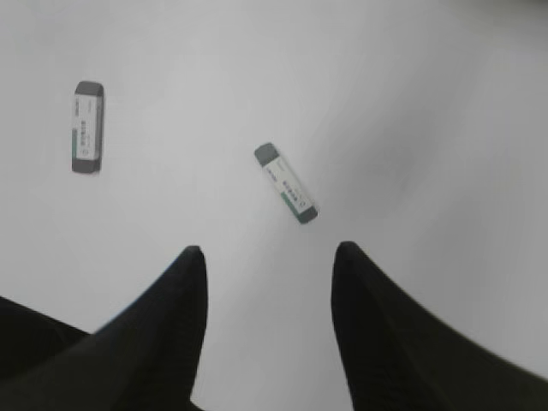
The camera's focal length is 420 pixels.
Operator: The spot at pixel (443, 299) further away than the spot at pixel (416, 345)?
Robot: yes
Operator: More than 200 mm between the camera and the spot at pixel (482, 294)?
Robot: yes
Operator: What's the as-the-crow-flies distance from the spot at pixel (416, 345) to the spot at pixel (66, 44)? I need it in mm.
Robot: 299 mm
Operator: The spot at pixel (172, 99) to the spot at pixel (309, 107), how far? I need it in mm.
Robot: 97 mm
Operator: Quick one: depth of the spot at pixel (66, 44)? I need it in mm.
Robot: 287 mm
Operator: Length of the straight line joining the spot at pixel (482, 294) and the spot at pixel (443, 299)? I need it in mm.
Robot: 31 mm
